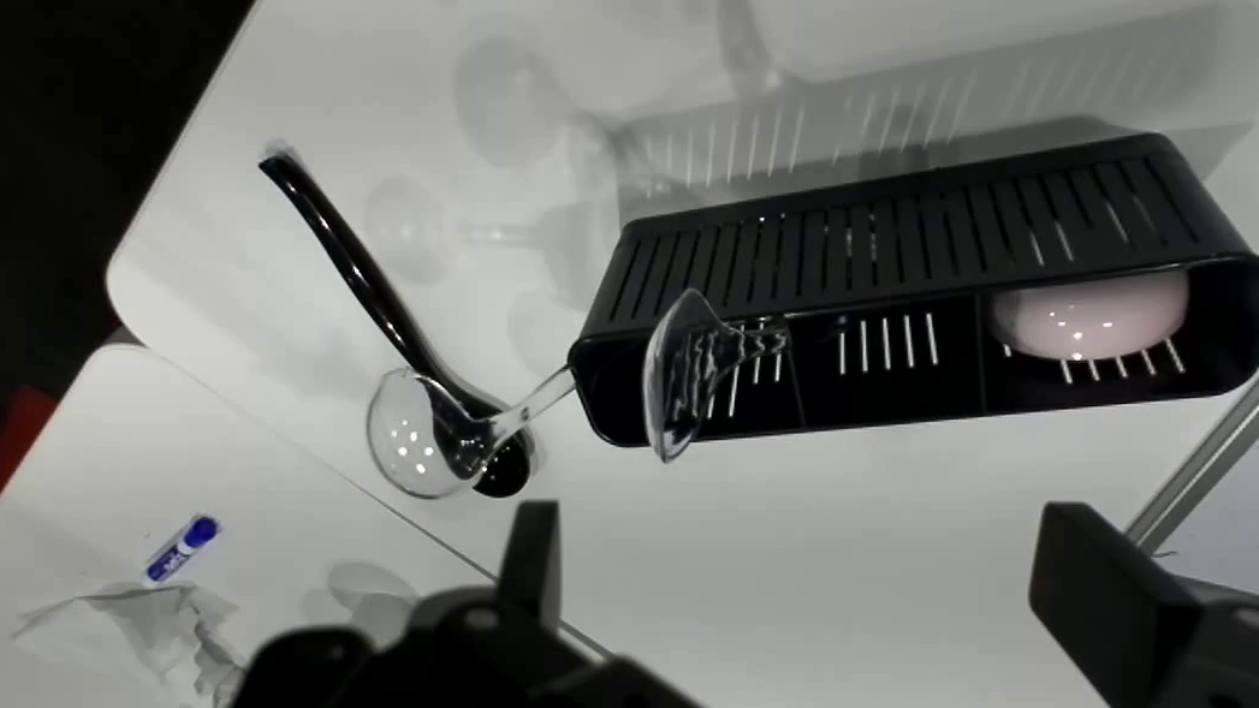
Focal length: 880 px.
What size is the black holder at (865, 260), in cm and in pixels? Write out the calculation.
Real size ≈ 24.4 cm
Opposite edges: (585, 325), (1258, 256)
Size in pixels = √((1258 - 585)² + (325 - 256)²) = 677 px
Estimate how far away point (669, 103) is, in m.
0.415
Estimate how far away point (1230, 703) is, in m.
0.091
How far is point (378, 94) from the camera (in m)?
0.437
